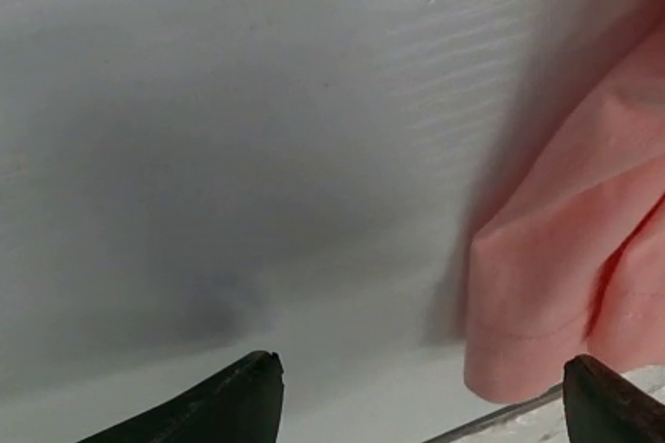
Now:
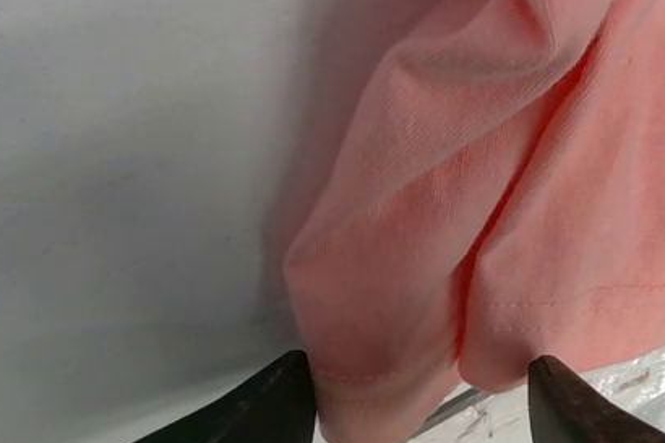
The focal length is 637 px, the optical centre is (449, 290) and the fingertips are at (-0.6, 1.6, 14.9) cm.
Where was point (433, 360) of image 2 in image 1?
[568, 337]
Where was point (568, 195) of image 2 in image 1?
out of view
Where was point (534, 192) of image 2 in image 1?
out of view
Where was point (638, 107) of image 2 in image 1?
out of view
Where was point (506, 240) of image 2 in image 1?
[650, 241]
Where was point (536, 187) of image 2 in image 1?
out of view
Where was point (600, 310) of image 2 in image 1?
out of view
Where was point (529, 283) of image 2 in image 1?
[663, 278]
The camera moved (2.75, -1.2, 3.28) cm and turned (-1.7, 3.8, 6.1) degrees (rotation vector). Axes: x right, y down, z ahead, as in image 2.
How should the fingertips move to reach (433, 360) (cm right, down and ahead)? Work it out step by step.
In image 1: (568, 337)
Lens distortion: small
Without the rotation = (568, 337) rotated by (1.7, -3.8, -6.1) degrees = (528, 307)
Disparity in x = 528 - 433 = 95 px
Pixels from centre = 528 - 449 = 79 px
Depth = (focal length * move right - pixels from centre * move ahead) / disparity = (637 * 2.75 - 79 * 3.28) / 95 = (1751.75 - 259.12) / 95 = 1492.63 / 95 = 15.7 cm
Right of the camera = (x - centre x) * depth / focal length = (433 - 449) * 15.7 / 637 = -0.4 cm
Down from the camera = (y - centre y) * depth / focal length = (360 - 290) * 15.7 / 637 = 1.7 cm
Offset = (right, down, depth) - fingertips = (-0.4, 1.7, 15.7) - (-0.6, 1.6, 14.9) = (0.2, 0.1, 0.8) cm
Between the fingers? yes
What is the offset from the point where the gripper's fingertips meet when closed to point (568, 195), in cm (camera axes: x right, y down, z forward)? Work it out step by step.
In image 1: out of view, so can't triangulate
Depth ≈ 13.5 cm
Right of the camera = (x - centre x) * depth / focal length = (568 - 449) * 13.5 / 637 = 2.5 cm
Down from the camera = (y - centre y) * depth / focal length = (195 - 290) * 13.5 / 637 = -2.0 cm
Offset = (right, down, depth) - fingertips = (2.5, -2.0, 13.5) - (-0.6, 1.6, 14.9) = (3.1, -3.6, -1.4) cm
Between the fingers? no
